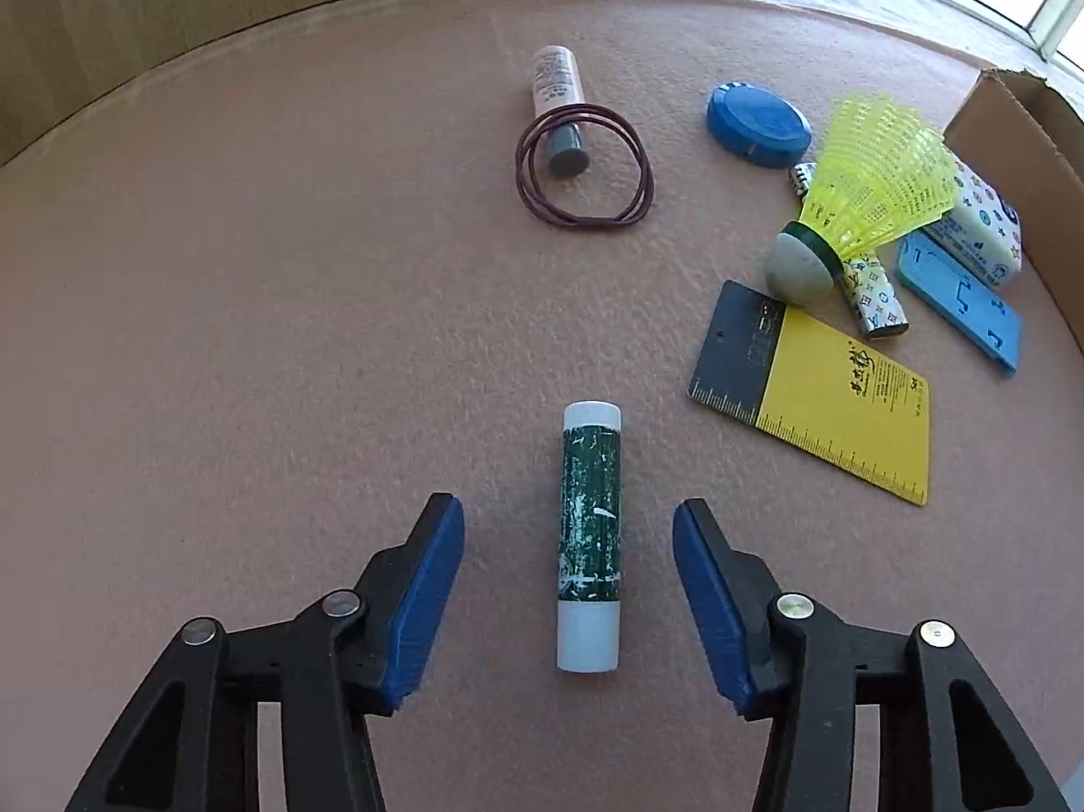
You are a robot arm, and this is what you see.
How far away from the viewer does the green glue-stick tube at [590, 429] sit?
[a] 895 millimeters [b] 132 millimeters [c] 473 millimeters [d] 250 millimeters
[b] 132 millimeters
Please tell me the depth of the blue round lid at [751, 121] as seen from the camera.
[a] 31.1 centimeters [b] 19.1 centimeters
[b] 19.1 centimeters
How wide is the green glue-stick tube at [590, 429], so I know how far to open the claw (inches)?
0.6 inches.
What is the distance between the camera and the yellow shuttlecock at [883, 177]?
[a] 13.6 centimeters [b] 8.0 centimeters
[a] 13.6 centimeters
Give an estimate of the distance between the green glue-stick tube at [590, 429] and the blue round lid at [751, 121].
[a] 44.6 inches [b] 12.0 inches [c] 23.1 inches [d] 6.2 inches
[d] 6.2 inches
